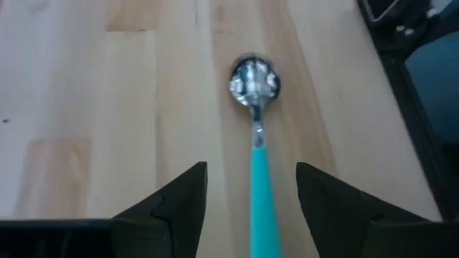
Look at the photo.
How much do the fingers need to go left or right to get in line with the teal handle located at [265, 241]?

right 1.0 cm

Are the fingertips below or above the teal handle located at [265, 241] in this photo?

above

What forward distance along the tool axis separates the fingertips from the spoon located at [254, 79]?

7.6 cm

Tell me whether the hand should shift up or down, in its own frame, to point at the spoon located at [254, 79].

up

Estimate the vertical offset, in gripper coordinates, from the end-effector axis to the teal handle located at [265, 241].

down 5.3 cm

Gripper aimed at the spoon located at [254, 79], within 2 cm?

no

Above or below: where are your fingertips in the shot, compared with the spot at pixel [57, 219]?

above

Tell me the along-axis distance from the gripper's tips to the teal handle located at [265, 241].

1.0 cm

